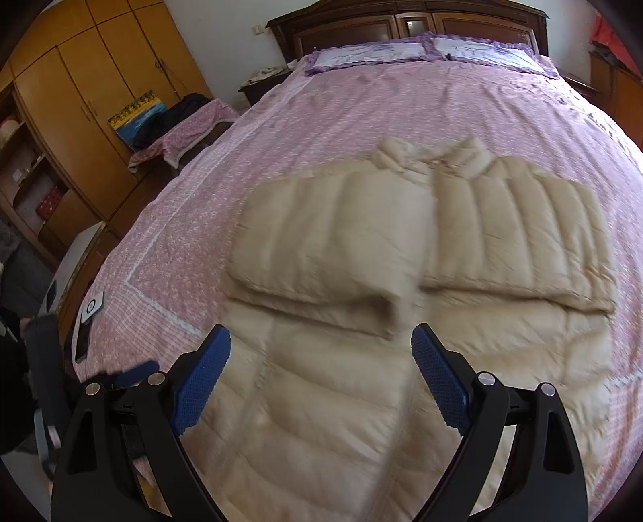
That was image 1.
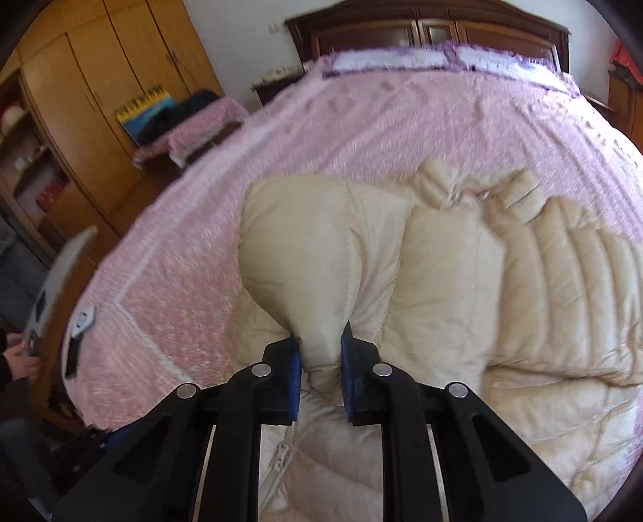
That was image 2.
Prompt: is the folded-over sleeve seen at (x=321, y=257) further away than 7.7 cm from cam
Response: Yes

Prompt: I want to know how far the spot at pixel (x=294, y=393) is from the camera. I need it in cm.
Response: 6.9 cm

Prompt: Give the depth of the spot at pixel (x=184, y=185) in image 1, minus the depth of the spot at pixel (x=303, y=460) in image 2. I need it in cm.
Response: 45.3 cm

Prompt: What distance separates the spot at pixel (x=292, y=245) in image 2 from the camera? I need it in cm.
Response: 10.3 cm

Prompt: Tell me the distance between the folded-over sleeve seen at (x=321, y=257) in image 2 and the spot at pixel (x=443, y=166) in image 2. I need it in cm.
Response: 27.5 cm

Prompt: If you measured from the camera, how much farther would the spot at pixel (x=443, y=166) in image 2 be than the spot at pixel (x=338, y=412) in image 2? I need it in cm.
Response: 12.0 cm

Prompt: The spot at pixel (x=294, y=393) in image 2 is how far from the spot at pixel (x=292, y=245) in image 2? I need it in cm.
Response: 5.8 cm

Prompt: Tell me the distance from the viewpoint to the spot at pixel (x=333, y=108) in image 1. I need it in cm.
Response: 62.4 cm

